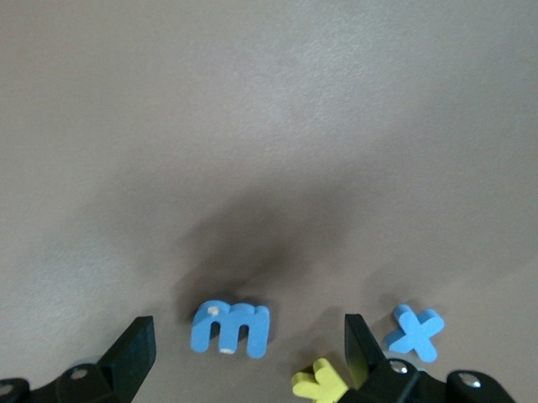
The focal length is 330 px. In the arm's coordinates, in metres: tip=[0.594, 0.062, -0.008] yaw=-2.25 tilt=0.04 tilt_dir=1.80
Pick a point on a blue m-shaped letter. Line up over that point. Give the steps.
Blue m-shaped letter: pixel (232, 316)
Going straight down, the gripper lands at: (249, 321)
Offset right in the image ≈ -0.007 m
Offset up in the image ≈ 0.007 m
Image right, in the arm's axes = (cos(yaw), sin(yaw)) = (cos(-2.25), sin(-2.25)) = (-0.628, -0.778)
Image up, in the arm's axes = (-sin(yaw), cos(yaw)) = (0.778, -0.628)
Move = offset right × image right + offset up × image up = -0.007 × (-0.628, -0.778) + 0.007 × (0.778, -0.628) = (0.010, 0.001) m
New position = tip + move = (0.594, 0.062) + (0.010, 0.001) = (0.604, 0.063) m
Distance to move = √(0.010² + 0.001²) = 0.010 m
Lined up before moving (within 0.02 m)? 0.010 < 0.02, so yes
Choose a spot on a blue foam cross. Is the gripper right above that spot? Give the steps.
Blue foam cross: pixel (419, 327)
Going straight down, the gripper lands at: (249, 321)
Offset right in the image ≈ 0.083 m
Offset up in the image ≈ -0.001 m
Image right, in the arm's axes = (cos(yaw), sin(yaw)) = (cos(-2.25), sin(-2.25)) = (-0.628, -0.778)
Image up, in the arm's axes = (-sin(yaw), cos(yaw)) = (0.778, -0.628)
Move = offset right × image right + offset up × image up = 0.083 × (-0.628, -0.778) + (-0.001) × (0.778, -0.628) = (-0.053, -0.064) m
New position = tip + move = (0.594, 0.062) + (-0.053, -0.064) = (0.541, -0.002) m
Distance to move = √((-0.053)² + (-0.064)²) = 0.083 m
Lined up (within 0.02 m)? 0.083 ≥ 0.02, so no
